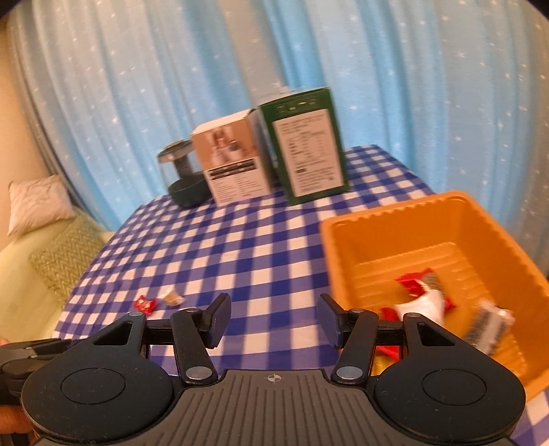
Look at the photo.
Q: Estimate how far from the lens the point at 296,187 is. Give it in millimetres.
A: 475 mm
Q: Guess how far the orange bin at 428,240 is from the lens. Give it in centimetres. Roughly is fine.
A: 30 cm
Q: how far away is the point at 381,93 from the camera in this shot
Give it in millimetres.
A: 586 mm
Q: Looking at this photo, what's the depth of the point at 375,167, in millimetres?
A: 535 mm
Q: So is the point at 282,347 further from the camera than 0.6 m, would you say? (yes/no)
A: no
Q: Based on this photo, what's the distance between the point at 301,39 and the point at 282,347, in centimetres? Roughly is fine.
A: 77 cm
